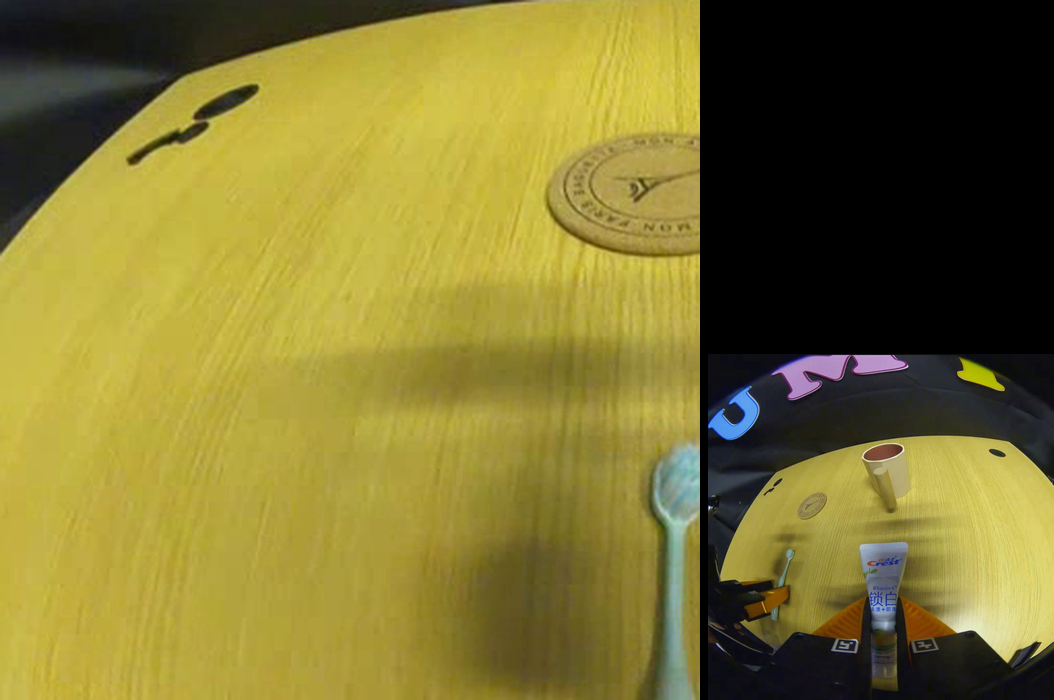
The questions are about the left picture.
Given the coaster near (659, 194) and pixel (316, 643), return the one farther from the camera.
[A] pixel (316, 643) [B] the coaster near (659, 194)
[B]
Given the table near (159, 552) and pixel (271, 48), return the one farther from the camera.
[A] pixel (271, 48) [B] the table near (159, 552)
[A]
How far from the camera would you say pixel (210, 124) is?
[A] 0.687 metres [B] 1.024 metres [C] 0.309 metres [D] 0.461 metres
[D]
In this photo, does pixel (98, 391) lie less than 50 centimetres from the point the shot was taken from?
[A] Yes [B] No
[A]
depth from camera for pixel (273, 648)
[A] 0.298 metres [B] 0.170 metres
[B]
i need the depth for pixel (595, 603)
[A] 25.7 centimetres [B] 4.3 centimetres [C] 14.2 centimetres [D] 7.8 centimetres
[C]
